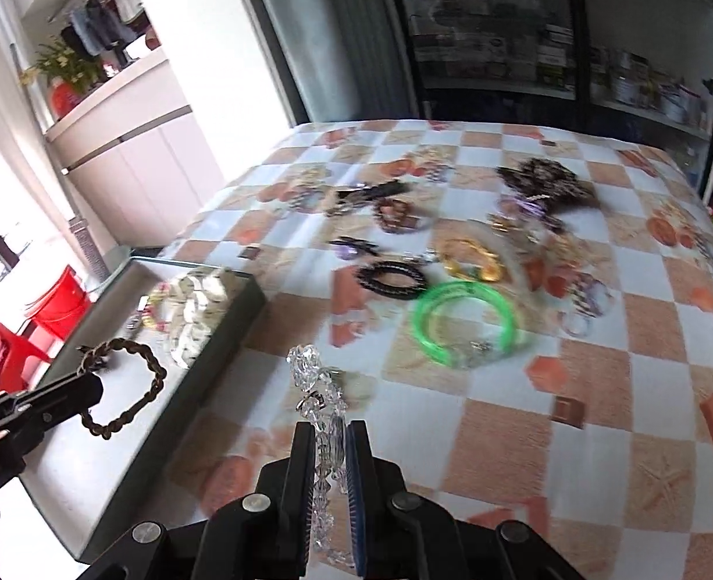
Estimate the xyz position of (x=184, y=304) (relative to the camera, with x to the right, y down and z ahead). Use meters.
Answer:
(-0.160, 0.010, 0.307)

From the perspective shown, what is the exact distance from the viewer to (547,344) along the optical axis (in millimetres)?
243

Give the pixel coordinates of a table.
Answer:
(628, 471)

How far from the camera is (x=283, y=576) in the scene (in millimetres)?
57

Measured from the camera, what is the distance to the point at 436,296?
290mm

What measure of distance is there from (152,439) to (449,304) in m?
0.258

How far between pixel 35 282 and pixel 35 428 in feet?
4.962

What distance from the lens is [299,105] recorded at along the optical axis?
2.321 feet

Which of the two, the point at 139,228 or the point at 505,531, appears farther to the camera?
the point at 139,228

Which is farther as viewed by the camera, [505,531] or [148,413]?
[148,413]

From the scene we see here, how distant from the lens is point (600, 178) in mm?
384

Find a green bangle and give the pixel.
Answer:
[465,319]

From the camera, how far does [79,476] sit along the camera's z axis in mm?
225

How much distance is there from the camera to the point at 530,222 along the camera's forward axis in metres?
0.342

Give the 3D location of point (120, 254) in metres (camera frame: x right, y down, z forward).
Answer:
(-1.213, -0.231, 1.566)

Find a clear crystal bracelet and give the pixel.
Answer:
[317,389]

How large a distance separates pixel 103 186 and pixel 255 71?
1.125m

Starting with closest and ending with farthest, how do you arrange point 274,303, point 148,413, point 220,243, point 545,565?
point 545,565
point 148,413
point 274,303
point 220,243

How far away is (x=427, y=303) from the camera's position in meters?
0.288

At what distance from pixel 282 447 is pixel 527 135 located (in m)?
0.569
